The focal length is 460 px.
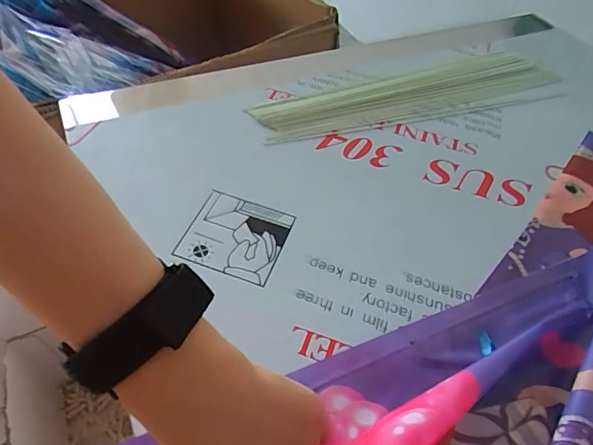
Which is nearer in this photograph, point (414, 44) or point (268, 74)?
point (268, 74)

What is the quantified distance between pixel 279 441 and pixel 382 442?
0.080 metres

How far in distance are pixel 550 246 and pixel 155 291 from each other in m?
0.398

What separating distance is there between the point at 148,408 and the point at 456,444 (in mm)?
228

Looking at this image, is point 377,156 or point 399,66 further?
point 399,66

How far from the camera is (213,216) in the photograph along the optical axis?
1.489ft

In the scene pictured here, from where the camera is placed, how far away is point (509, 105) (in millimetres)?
617

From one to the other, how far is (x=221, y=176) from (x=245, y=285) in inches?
7.11

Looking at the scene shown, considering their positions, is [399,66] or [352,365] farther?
[399,66]

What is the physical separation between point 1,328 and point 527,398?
1.349ft

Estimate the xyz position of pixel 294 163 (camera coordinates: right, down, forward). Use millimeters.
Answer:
(-3, -68, 530)

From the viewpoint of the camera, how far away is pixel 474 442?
0.327 m

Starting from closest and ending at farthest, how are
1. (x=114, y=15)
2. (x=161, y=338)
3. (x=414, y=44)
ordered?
(x=161, y=338) < (x=414, y=44) < (x=114, y=15)

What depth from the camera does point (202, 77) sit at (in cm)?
60.7

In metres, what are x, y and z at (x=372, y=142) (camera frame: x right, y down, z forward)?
(0.090, -0.095, 0.547)

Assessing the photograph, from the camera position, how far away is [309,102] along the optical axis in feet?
1.931

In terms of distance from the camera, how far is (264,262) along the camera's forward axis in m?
0.424

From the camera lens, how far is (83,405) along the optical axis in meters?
0.425

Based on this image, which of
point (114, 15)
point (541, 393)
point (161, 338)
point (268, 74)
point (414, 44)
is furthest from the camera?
point (114, 15)

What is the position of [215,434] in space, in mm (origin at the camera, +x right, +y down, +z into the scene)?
(-37, 98, 212)

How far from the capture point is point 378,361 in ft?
1.182

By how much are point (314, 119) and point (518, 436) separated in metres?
0.388

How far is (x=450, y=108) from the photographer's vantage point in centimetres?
60.4
